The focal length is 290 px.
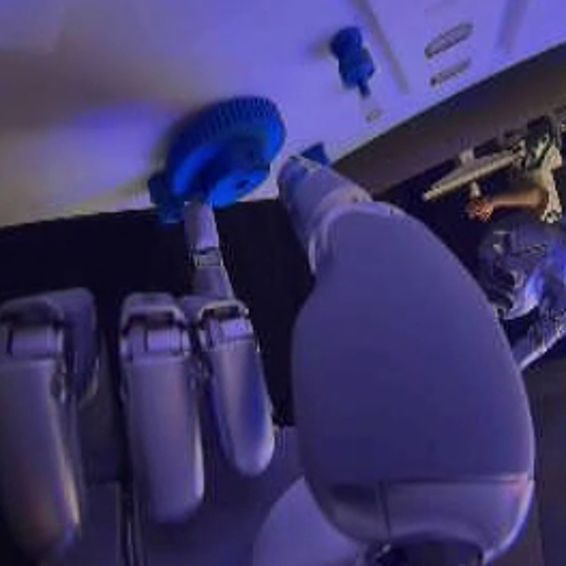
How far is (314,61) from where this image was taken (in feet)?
0.342

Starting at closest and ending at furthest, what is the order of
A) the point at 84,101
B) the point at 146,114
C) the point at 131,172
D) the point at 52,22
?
1. the point at 52,22
2. the point at 84,101
3. the point at 146,114
4. the point at 131,172

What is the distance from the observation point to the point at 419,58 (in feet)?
0.364

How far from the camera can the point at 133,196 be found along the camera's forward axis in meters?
0.155

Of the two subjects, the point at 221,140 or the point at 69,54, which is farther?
the point at 221,140

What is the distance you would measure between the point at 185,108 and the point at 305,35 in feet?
0.166

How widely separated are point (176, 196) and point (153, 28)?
3.34 inches

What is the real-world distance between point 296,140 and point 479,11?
122 mm

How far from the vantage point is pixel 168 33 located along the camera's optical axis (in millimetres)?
64

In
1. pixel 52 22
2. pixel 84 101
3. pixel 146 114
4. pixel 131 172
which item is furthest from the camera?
pixel 131 172

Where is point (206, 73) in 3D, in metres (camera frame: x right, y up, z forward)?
(-0.026, 0.058, 0.088)

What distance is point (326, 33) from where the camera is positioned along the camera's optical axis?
0.090 metres

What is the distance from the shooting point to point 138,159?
0.120 metres

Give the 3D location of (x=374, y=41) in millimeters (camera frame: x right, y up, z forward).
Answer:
(38, 79, 100)

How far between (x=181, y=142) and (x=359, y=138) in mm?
155

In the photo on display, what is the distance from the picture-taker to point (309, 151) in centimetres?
19.7

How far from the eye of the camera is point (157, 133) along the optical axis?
109 mm

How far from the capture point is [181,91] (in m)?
0.090

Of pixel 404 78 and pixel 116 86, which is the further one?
pixel 404 78

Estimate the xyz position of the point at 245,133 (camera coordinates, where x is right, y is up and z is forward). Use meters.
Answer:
(-0.016, 0.051, 0.117)

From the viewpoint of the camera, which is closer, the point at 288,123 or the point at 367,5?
the point at 367,5

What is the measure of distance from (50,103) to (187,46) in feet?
0.144

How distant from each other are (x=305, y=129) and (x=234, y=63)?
0.087 metres
